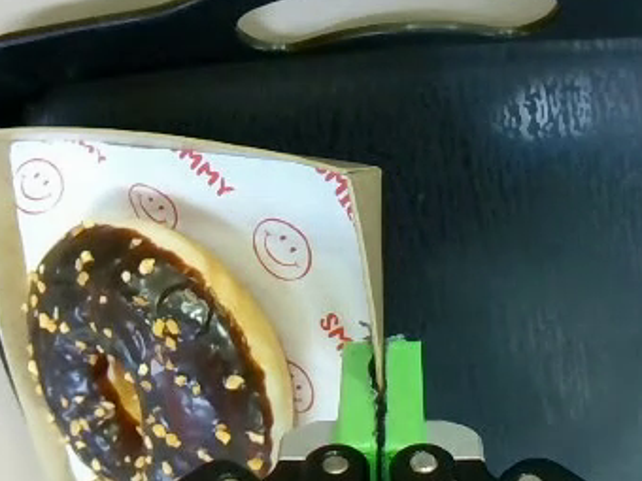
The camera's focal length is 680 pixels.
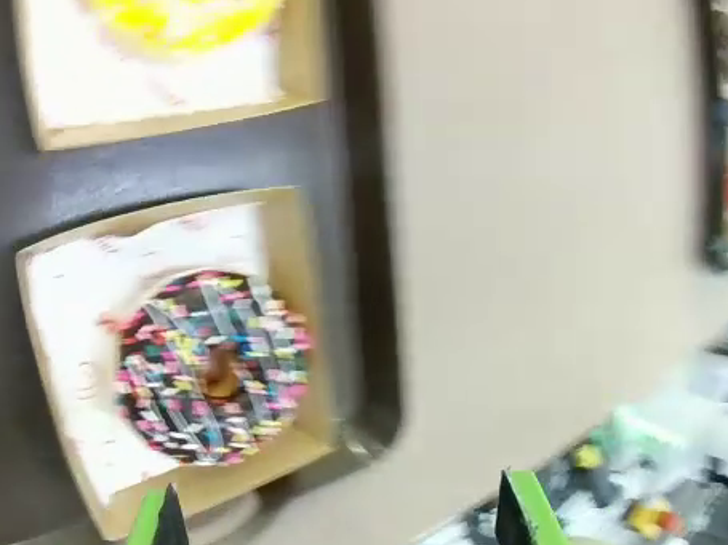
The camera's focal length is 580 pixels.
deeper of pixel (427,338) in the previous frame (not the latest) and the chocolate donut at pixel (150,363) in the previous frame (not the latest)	pixel (427,338) in the previous frame (not the latest)
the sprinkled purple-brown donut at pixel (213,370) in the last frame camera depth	25.8 centimeters
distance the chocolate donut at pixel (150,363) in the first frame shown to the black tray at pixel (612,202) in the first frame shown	14.2 centimeters
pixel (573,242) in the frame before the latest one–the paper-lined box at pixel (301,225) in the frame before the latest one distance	9.8 centimeters
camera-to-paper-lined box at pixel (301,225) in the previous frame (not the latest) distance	15.2 centimeters
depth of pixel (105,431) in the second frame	25.7 centimeters
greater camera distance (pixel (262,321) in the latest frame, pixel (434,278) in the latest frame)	pixel (434,278) in the latest frame
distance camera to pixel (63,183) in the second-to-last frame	17.3 centimeters
